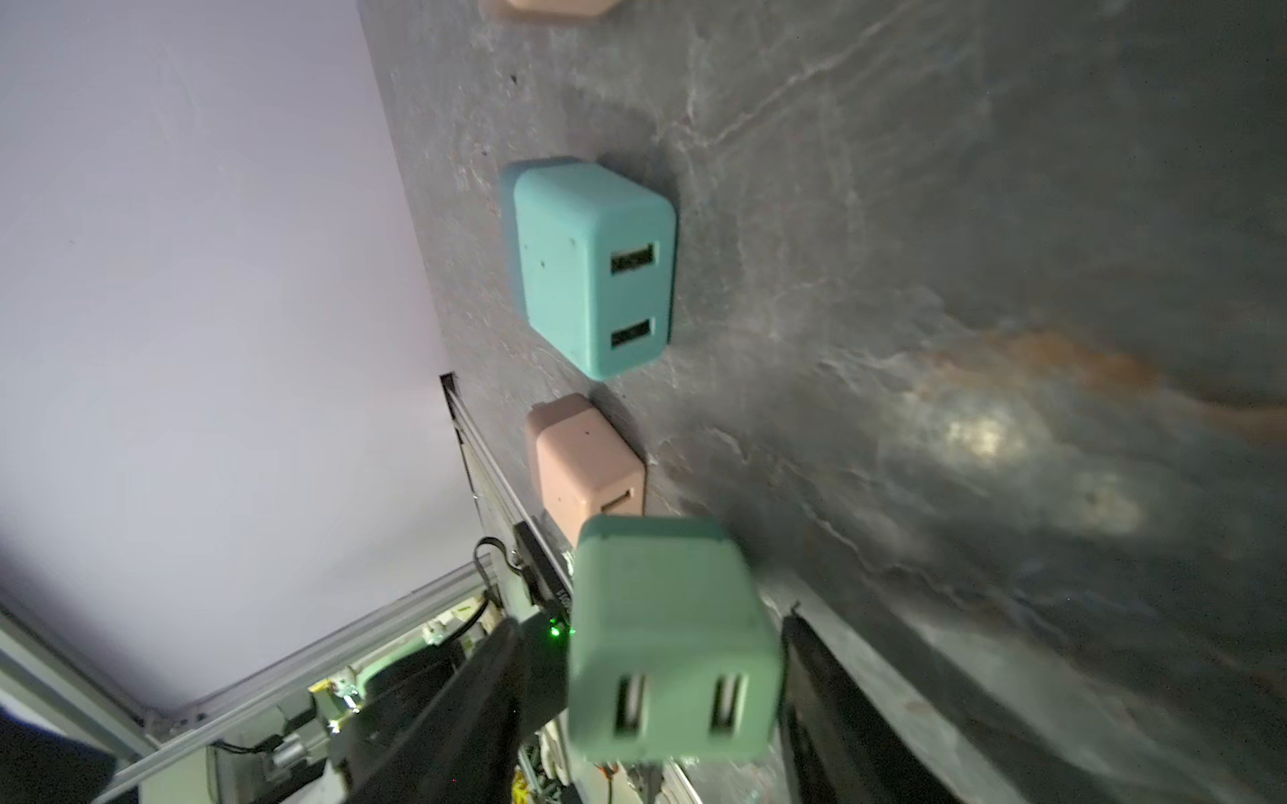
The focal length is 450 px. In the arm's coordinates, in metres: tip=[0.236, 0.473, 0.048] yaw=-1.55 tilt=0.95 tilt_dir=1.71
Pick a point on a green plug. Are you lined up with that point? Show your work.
Green plug: pixel (673, 646)
Spot straight below the gripper: (764, 564)
Offset right in the picture ≈ 0.008 m (measured parallel to the ground, though from here the point appears left of the landing spot)
Offset up in the picture ≈ 0.012 m (measured parallel to the ground, though from here the point appears below the landing spot)
Picture right, in the arm's axes = (cos(yaw), sin(yaw)) = (cos(-1.55), sin(-1.55)) = (0.021, -1.000)
Picture up, in the arm's axes = (-sin(yaw), cos(yaw)) = (1.000, 0.021)
Move = offset right × picture right + offset up × picture up = 0.008 × (0.021, -1.000) + 0.012 × (1.000, 0.021) = (0.012, -0.008) m
Goal = tip + move = (0.236, 0.473) + (0.012, -0.008) = (0.248, 0.465) m
Length of the move = √(0.012² + (-0.008)²) = 0.014 m
Lined up (within 0.02 m)? 0.014 < 0.02, so yes
